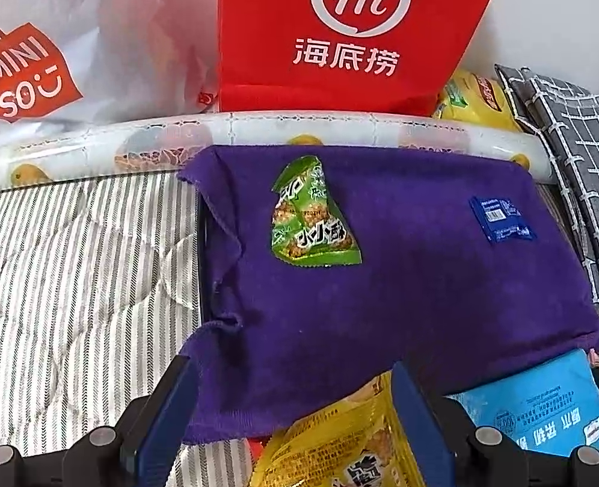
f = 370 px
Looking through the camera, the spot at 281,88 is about 0.323 m away.
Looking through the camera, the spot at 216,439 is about 0.192 m away.
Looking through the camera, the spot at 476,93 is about 0.400 m away.
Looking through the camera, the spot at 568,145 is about 0.316 m away.
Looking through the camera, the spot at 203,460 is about 0.190 m away.
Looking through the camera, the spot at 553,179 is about 0.369 m away.
